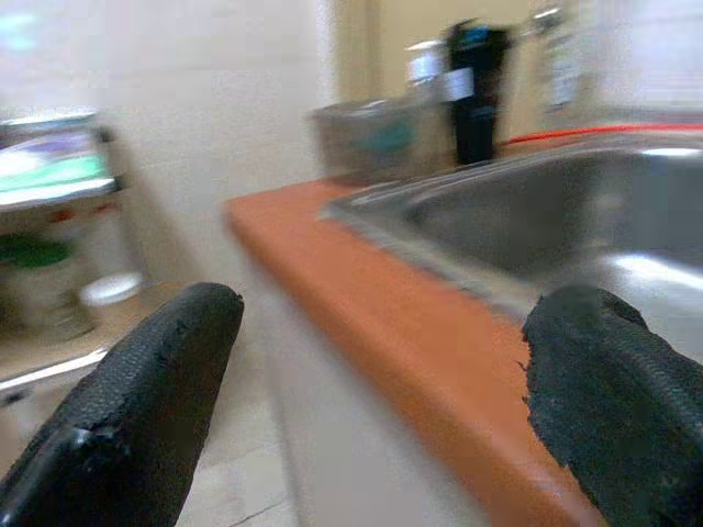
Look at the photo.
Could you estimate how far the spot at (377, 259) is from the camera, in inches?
About 11 in

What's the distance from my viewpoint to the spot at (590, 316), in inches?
About 3 in

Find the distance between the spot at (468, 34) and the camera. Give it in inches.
About 18 in

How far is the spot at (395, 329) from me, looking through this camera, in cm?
About 22 cm

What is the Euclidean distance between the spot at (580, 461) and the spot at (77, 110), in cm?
About 121 cm

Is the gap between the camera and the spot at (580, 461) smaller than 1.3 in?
No

